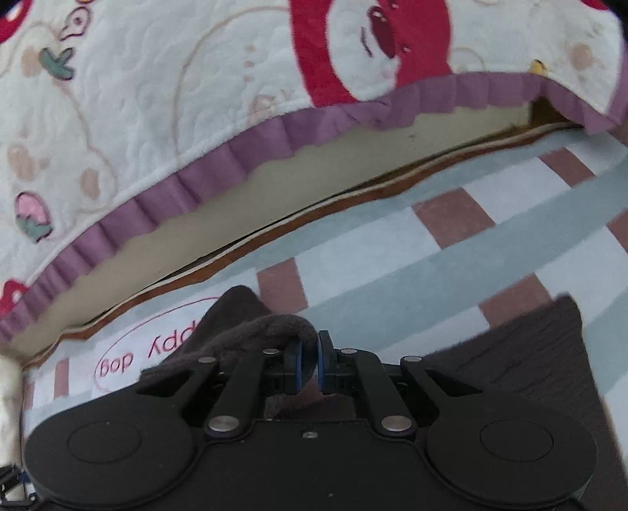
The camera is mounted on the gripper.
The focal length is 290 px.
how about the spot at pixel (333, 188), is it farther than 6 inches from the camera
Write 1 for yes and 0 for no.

1

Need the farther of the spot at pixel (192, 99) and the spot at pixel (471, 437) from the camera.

I think the spot at pixel (192, 99).

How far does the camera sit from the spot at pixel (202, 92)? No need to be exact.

It's 8 inches away.

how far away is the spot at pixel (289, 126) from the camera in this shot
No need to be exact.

10 inches from the camera.

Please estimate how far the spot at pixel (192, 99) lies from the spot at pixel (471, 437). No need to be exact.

11 inches or so.

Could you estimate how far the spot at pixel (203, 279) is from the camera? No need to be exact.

It's 12 inches away.

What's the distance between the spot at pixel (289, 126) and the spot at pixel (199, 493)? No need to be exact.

Around 11 inches, point to point.

